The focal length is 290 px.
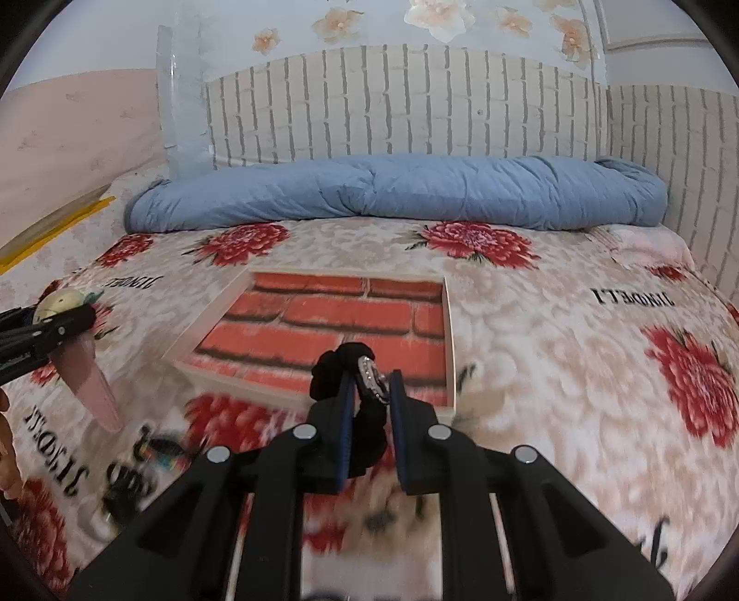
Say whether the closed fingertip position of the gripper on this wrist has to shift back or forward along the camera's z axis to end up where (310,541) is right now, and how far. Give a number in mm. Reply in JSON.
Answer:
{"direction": "forward", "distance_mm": 28}

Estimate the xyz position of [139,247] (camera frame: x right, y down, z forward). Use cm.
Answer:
(-83.2, -20.2, 76.2)

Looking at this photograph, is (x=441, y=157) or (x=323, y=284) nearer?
(x=323, y=284)

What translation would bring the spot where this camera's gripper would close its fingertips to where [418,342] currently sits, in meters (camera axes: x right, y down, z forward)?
(0.058, 0.011, 0.214)

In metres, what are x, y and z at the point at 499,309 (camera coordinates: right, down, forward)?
(0.184, 0.008, 0.381)

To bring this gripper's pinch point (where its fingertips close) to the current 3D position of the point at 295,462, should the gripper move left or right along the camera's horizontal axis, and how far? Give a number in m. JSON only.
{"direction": "left", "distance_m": 0.020}

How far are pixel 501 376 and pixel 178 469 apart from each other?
1.160 feet

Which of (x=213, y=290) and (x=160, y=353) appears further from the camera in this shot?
(x=213, y=290)

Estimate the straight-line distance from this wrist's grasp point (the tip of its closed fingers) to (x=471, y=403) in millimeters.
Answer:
183

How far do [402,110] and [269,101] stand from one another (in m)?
0.557

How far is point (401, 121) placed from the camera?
95.0 centimetres

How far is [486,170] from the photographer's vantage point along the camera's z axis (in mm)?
707

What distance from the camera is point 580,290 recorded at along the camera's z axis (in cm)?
41.7

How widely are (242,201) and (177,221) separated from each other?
291 millimetres

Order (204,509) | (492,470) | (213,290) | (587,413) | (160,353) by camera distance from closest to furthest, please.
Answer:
(204,509) < (492,470) < (587,413) < (160,353) < (213,290)

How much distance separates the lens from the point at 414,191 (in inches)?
27.42

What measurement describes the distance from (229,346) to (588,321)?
52.1cm

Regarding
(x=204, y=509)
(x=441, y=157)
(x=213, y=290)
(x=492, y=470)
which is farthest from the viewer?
(x=441, y=157)

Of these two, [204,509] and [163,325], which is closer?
[204,509]

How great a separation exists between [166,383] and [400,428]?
0.339 meters

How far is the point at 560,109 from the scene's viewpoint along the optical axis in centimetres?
78.5

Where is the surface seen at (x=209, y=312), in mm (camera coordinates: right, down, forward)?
(-233, 13, 366)

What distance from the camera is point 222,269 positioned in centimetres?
54.0

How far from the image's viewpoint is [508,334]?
336mm

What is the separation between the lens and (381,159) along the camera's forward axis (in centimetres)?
80.4

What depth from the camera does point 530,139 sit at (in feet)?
2.945

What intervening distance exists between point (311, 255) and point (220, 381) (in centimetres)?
35.6
